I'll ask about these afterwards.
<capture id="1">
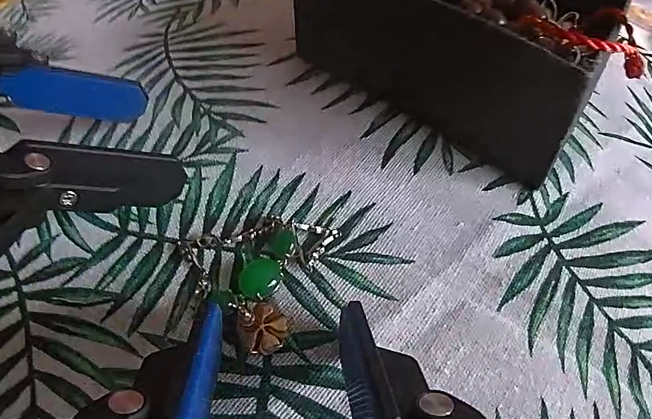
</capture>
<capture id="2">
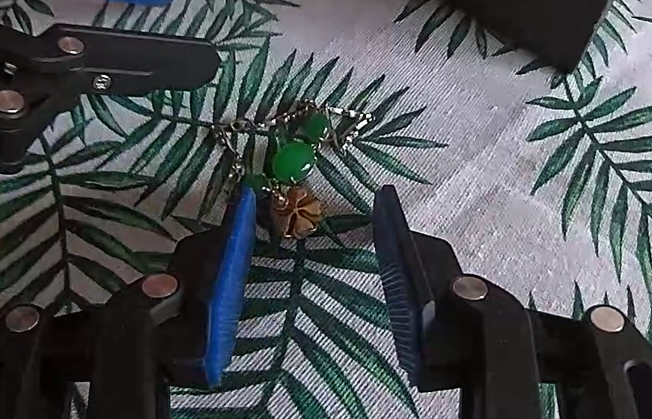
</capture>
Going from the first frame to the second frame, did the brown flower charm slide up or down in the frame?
up
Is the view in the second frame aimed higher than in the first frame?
no
